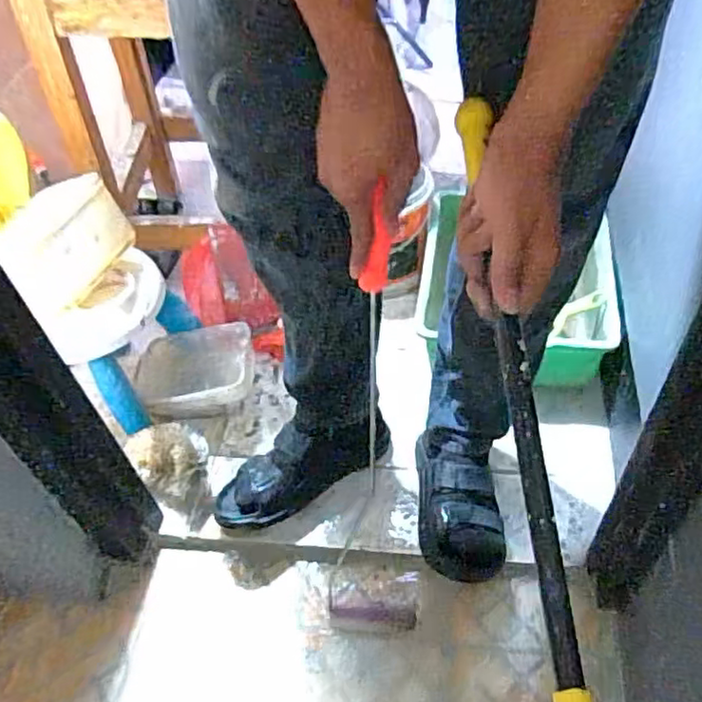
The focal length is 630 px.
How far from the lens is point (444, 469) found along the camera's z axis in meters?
0.831

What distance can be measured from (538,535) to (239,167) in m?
0.446

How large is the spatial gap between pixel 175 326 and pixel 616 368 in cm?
70.9

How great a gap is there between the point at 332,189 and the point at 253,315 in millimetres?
593

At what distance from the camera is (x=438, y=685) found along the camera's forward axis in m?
0.743

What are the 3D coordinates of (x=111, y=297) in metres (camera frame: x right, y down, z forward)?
(-0.314, -0.058, 0.922)

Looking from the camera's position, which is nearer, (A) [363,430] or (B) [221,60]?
(B) [221,60]

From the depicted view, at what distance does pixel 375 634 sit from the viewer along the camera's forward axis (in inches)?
31.55

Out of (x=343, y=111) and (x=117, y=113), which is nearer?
(x=343, y=111)

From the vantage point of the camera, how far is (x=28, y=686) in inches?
31.67

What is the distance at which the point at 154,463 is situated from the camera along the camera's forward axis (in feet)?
3.085

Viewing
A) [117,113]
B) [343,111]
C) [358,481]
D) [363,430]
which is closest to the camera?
[343,111]

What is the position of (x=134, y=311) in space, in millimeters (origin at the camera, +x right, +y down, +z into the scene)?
(-292, -42, 943)

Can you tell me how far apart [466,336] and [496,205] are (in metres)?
0.390

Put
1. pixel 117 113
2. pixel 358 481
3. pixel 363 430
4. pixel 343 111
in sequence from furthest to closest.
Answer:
pixel 117 113 > pixel 358 481 > pixel 363 430 > pixel 343 111

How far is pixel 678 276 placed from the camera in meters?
0.774

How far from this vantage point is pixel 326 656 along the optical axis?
0.786 m

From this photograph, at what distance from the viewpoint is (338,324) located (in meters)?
0.788

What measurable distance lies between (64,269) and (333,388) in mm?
364

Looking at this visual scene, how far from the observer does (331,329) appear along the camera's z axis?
0.793m

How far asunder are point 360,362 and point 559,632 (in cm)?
49.0

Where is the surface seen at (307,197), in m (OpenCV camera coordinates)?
(-0.036, -0.144, 0.673)

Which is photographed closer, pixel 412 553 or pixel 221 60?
pixel 221 60
